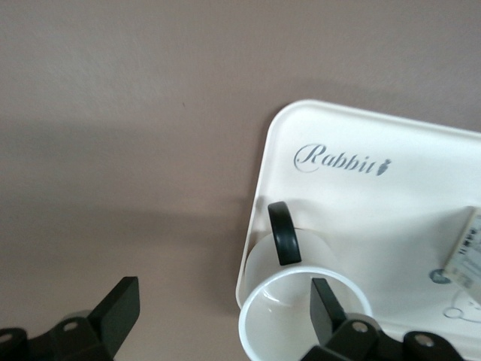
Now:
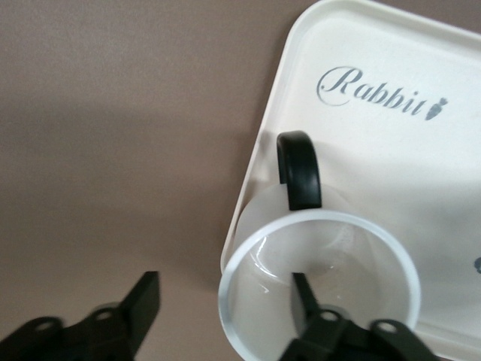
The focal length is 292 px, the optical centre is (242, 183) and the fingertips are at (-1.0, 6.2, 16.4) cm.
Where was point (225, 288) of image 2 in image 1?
[243, 318]
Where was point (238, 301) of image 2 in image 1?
[253, 325]
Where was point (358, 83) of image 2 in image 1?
[324, 155]
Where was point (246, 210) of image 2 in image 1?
[251, 254]
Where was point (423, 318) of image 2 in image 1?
[395, 321]
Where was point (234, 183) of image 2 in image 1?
[240, 235]
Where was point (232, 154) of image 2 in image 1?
[236, 214]
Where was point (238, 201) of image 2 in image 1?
[245, 249]
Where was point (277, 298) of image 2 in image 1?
[281, 317]
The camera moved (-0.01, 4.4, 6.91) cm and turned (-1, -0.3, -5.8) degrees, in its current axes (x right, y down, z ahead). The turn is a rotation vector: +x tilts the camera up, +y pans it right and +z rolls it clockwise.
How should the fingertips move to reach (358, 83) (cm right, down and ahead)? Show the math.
Same point in image 1: (324, 155)
Lens distortion: small
Corrected for the turn = (324, 155) rotated by (1, 0.3, 5.8) degrees = (328, 158)
Shift in y = 158 - 83 = 75 px
Pixels from centre = 158 - 183 = -25 px
Depth = (focal length * move down - pixels from centre * move ahead) / shift = (292 * 4.4 - (-25) * 6.91) / 75 = (1284.8 - (-172.75)) / 75 = 1457.55 / 75 = 19.4 cm
Right of the camera = (x - centre x) * depth / focal length = (358 - 242) * 19.4 / 292 = 7.7 cm
Down from the camera = (y - centre y) * depth / focal length = (83 - 183) * 19.4 / 292 = -6.6 cm
Offset = (right, down, depth) - fingertips = (7.7, -6.6, 19.4) - (-1.0, 6.2, 16.4) = (8.7, -12.8, 3.0) cm
Between the fingers? no
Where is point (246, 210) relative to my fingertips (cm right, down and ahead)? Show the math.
Same point in image 1: (251, 254)
Lens distortion: small
Corrected for the turn = (251, 254) rotated by (1, 0.3, 5.8) degrees = (246, 249)
Shift in y = 249 - 210 = 39 px
Pixels from centre = 249 - 183 = 66 px
Depth = (focal length * move down - pixels from centre * move ahead) / shift = (292 * 4.4 - 66 * 6.91) / 39 = (1284.8 - 456.06) / 39 = 828.74 / 39 = 21.2 cm
Right of the camera = (x - centre x) * depth / focal length = (246 - 242) * 21.2 / 292 = 0.3 cm
Down from the camera = (y - centre y) * depth / focal length = (210 - 183) * 21.2 / 292 = 2.0 cm
Offset = (right, down, depth) - fingertips = (0.3, 2.0, 21.2) - (-1.0, 6.2, 16.4) = (1.3, -4.2, 4.8) cm
Between the fingers? no
